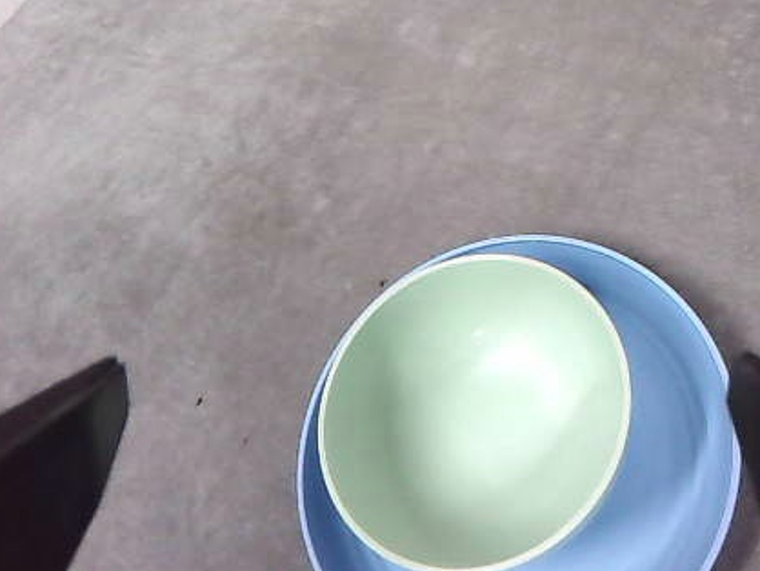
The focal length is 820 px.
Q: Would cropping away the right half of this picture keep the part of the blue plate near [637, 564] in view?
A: no
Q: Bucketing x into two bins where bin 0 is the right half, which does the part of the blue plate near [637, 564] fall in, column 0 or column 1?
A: column 0
